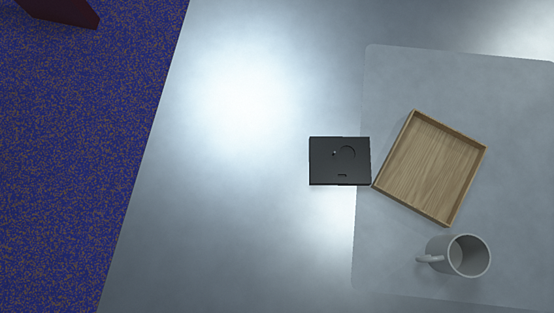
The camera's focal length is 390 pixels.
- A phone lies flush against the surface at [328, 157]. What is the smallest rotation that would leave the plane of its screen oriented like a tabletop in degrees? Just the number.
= 1
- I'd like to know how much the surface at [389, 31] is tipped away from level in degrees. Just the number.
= 0
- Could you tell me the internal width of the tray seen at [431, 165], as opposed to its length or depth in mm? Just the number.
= 156
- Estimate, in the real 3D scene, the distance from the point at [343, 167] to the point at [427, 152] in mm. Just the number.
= 183
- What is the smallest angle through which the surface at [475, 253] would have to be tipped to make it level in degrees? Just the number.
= 90
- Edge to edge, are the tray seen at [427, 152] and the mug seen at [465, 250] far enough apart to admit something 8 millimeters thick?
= yes
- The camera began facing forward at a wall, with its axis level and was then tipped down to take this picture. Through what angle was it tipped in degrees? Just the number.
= 77
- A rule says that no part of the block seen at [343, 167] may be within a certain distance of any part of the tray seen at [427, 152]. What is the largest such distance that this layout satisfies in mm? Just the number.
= 4
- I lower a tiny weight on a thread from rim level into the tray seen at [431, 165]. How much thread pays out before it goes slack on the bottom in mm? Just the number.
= 26
